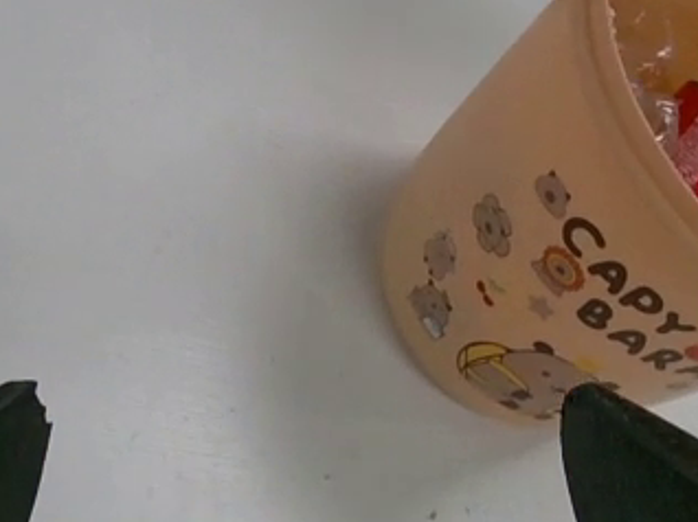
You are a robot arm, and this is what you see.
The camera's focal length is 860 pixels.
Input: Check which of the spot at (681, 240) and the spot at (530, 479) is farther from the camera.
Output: the spot at (530, 479)
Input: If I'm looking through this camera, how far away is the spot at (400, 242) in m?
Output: 0.515 metres
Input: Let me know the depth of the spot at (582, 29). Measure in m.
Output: 0.363 metres
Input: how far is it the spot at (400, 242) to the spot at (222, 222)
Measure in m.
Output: 0.108 metres
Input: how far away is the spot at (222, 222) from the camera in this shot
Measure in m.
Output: 0.521 metres
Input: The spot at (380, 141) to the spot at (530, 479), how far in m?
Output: 0.247 metres
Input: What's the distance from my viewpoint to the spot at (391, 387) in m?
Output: 0.523 metres
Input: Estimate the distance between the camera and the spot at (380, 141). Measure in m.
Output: 0.600 metres
